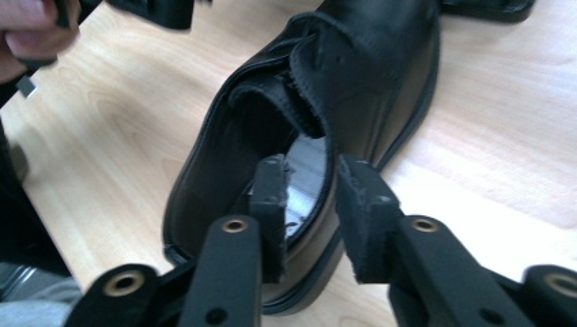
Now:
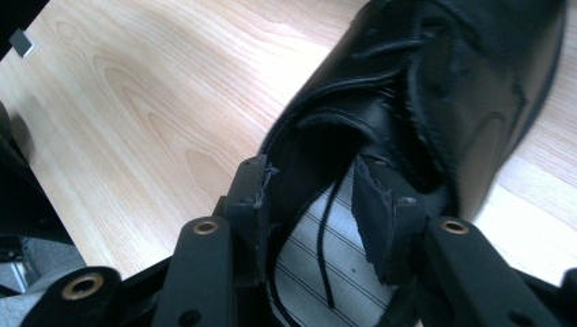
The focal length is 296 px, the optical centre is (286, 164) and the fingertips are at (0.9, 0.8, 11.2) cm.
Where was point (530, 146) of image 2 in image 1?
[428, 129]
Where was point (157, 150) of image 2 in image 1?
[138, 162]
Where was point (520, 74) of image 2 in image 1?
[393, 68]
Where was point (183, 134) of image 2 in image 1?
[160, 146]
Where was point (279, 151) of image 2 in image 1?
[221, 130]
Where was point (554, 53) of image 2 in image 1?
[431, 60]
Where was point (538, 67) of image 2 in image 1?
[415, 67]
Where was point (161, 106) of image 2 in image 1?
[143, 127]
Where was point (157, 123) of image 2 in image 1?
[139, 140]
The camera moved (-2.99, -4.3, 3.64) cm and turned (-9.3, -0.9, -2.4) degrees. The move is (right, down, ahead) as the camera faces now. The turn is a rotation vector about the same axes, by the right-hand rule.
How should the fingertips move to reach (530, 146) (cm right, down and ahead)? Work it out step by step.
Match in image 1: (428, 129)
Lens distortion: small
With the camera's turn undone = (428, 129) rotated by (9.3, 0.9, 2.4) degrees = (441, 85)
Shift in x = 441 − 530 = -89 px
Pixels from centre = 441 − 286 = 155 px
Depth = (focal length × move right − pixels from centre × move ahead) ÷ shift = (296 × (-2.99) − 155 × 3.64) ÷ (-89) = (-885.04 − 564.2) ÷ (-89) = -1449.24 ÷ (-89) = 16.3 cm
Right of the camera = (x − centre x) × depth ÷ focal length = (530 − 286) × 16.3 ÷ 296 = 13.4 cm
Down from the camera = (y − centre y) × depth ÷ focal length = (146 − 164) × 16.3 ÷ 296 = -1.0 cm
From the fingertips = (right, down, depth) − fingertips = (13.4, -1.0, 16.3) − (0.9, 0.8, 11.2) = (12.5, -1.8, 5.1) cm
Between the fingers? no
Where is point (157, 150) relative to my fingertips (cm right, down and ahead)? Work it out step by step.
Match in image 1: (138, 162)
Lens distortion: small
With the camera's turn undone = (138, 162) rotated by (9.3, 0.9, 2.4) degrees = (143, 107)
Shift in y = 107 − 150 = -43 px
Pixels from centre = 107 − 164 = -57 px
Depth = (focal length × move down − pixels from centre × move ahead) ÷ shift = (296 × (-4.3) − (-57) × 3.64) ÷ (-43) = (-1272.8 − (-207.48)) ÷ (-43) = -1065.32 ÷ (-43) = 24.8 cm
Right of the camera ≈ -10.9 cm
Down from the camera ≈ -1.1 cm
From the fingertips = (right, down, depth) − fingertips = (-10.9, -1.1, 24.8) − (0.9, 0.8, 11.2) = (-11.8, -1.9, 13.6) cm
Between the fingers? no
